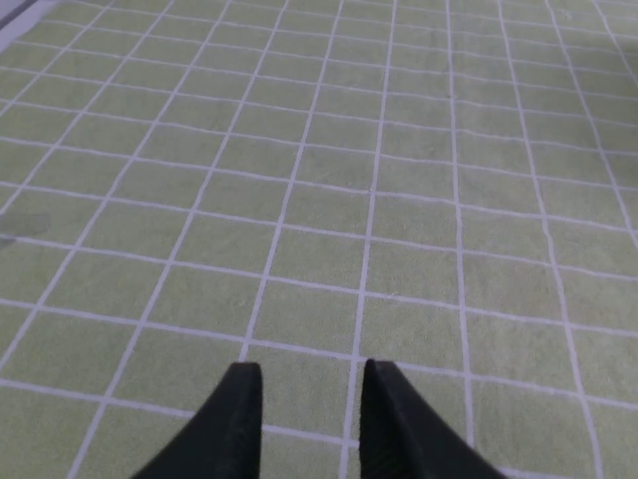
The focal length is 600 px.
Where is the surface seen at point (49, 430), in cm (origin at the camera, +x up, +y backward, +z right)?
(-7.3, -22.5, -10.3)

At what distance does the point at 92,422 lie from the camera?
0.752 ft

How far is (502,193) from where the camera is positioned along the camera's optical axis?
361 mm

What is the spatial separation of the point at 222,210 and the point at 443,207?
4.93 inches

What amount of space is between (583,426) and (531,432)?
2.3 centimetres

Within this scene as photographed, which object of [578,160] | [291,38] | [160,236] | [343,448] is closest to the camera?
[343,448]

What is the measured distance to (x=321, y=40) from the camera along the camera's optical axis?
490mm

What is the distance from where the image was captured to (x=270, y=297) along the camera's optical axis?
285 millimetres

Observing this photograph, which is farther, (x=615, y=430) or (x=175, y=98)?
(x=175, y=98)

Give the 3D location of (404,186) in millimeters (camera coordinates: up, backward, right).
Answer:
(31, -357, 50)

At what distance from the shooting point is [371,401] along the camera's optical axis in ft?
0.352

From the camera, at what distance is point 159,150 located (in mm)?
362

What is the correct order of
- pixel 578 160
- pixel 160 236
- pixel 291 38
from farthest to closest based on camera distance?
1. pixel 291 38
2. pixel 578 160
3. pixel 160 236

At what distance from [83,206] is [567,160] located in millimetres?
296

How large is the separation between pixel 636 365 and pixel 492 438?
0.083 meters

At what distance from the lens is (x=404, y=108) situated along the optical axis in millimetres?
422

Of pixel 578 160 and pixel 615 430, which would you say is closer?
pixel 615 430

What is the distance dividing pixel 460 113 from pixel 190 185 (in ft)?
0.653

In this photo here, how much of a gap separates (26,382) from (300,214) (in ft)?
0.523

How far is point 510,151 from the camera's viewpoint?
15.53 inches

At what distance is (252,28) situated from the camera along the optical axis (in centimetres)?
49.3

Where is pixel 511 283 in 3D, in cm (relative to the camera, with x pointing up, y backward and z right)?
(-2.2, -30.7, 9.6)
